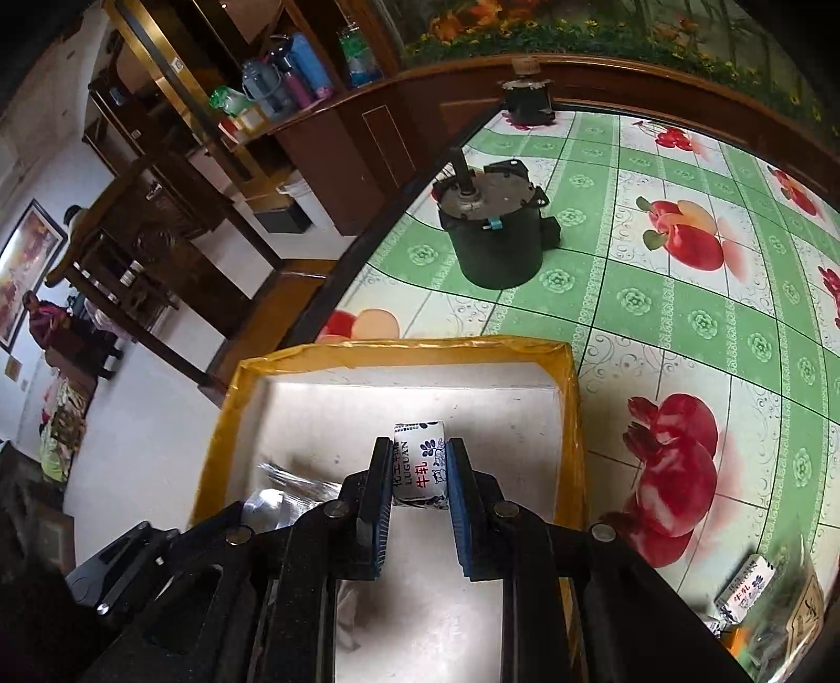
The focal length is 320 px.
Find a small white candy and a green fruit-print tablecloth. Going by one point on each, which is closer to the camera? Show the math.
Small white candy: pixel (420, 468), depth: about 11.7 cm
Green fruit-print tablecloth: pixel (657, 316), depth: about 15.1 cm
Comparison: 11.7 < 15.1
Answer: small white candy
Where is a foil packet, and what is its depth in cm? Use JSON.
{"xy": [284, 484], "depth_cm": 15.7}
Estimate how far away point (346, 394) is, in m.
0.182
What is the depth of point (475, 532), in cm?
7.2
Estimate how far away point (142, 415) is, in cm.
170.0
